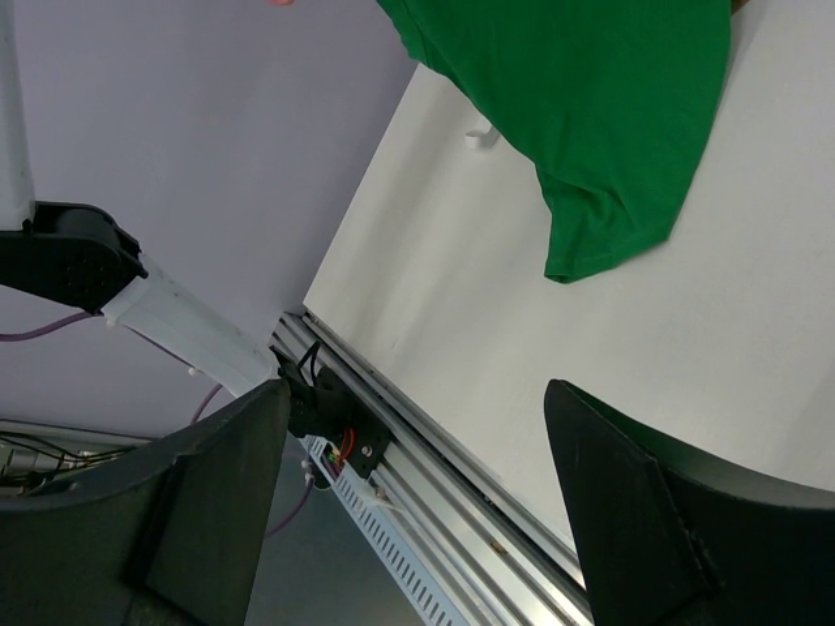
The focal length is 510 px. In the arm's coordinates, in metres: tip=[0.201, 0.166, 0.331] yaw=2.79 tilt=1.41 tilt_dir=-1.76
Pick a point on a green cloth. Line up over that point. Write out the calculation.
Green cloth: pixel (602, 90)
Spot straight below the gripper: (742, 495)
Error right in the picture ~ -0.010 m
Error up in the picture ~ 0.366 m
Picture right, in the arm's axes = (cos(yaw), sin(yaw)) = (cos(2.79), sin(2.79)) = (-0.939, 0.344)
Picture up, in the arm's axes = (-sin(yaw), cos(yaw)) = (-0.344, -0.939)
Move = error right * picture right + error up * picture up = -0.010 * (-0.939, 0.344) + 0.366 * (-0.344, -0.939) = (-0.117, -0.347) m
Target = tip + move = (0.201, 0.166) + (-0.117, -0.347) = (0.084, -0.181) m
Length of the move = sqrt((-0.117)**2 + (-0.347)**2) = 0.366 m
Lined up to begin with (within 0.02 m)? 0.366 >= 0.02, so no
